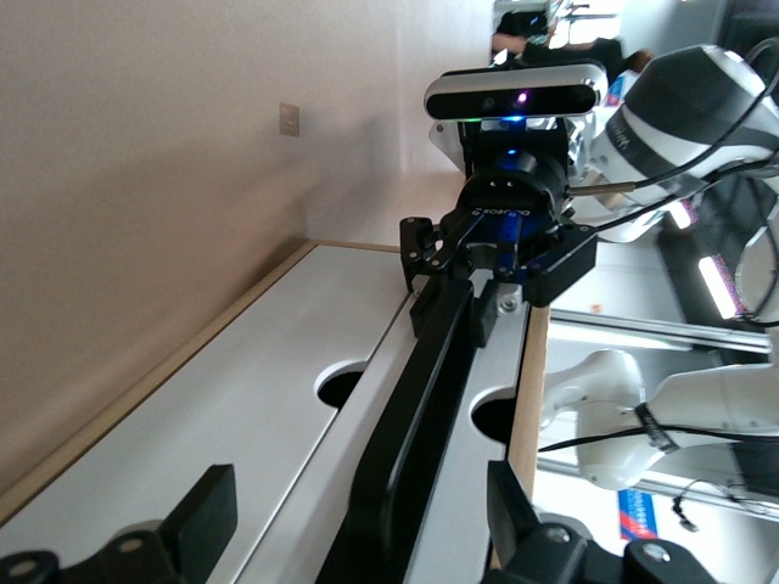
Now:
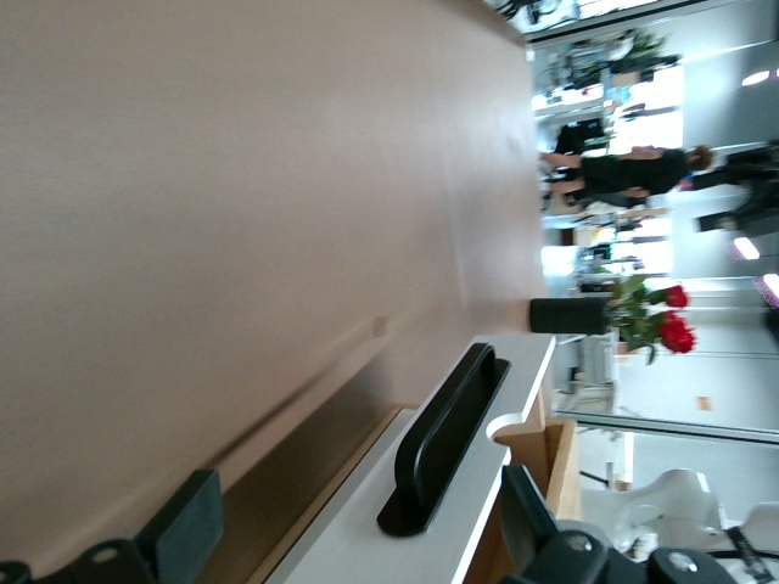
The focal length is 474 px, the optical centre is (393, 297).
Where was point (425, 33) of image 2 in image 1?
out of view
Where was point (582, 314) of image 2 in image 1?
hidden
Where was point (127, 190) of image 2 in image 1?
out of view
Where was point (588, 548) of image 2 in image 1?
on the gripper
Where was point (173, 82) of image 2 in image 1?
out of view
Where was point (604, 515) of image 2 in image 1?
hidden
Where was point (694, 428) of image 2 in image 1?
[605, 322]
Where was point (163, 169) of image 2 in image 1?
out of view
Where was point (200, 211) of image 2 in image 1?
out of view
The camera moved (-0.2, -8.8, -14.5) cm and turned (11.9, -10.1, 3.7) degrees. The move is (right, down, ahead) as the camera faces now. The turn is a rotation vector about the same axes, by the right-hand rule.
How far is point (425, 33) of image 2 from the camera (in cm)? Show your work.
In image 1: out of view, so can't triangulate
Estimated depth: about 67.2 cm
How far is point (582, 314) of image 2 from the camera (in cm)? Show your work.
In image 1: hidden, so can't triangulate
Estimated depth: about 115.1 cm
